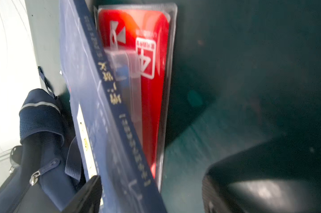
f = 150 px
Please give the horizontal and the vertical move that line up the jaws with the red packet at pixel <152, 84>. Jog 0.4 centimetres right and 4.9 centimetres up.
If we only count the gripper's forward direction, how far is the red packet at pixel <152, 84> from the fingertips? 3.5 centimetres from the fingertips.
